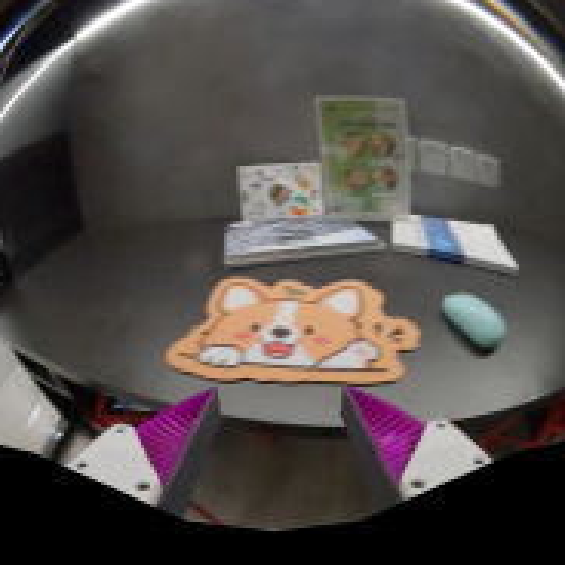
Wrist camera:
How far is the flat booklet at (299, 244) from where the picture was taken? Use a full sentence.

Along the camera's viewing axis, the flat booklet at (299, 244) is 508 mm out.

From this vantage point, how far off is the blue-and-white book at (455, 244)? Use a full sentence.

In this image, the depth of the blue-and-white book at (455, 244) is roughly 475 mm.

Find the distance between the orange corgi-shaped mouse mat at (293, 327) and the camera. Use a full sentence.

The camera sees the orange corgi-shaped mouse mat at (293, 327) at a depth of 314 mm.

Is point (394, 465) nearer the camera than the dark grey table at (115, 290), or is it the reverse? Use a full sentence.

Of point (394, 465) and the dark grey table at (115, 290), the lower depth value goes to point (394, 465).

